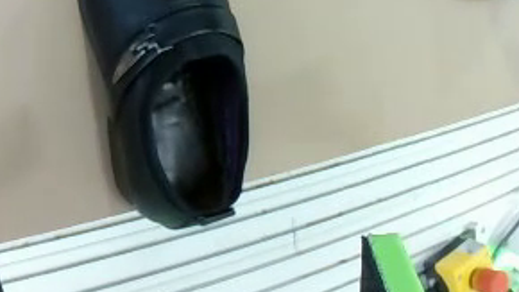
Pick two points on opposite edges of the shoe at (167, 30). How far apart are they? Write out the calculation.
Actual size: about 9.9 cm
Edge pixels: (90, 46), (232, 17)
Size in pixels = sqrt((232 - 90)^2 + (46 - 17)^2) = 145 px
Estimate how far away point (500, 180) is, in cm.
85.9
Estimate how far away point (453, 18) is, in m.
0.615
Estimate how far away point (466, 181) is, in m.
0.827
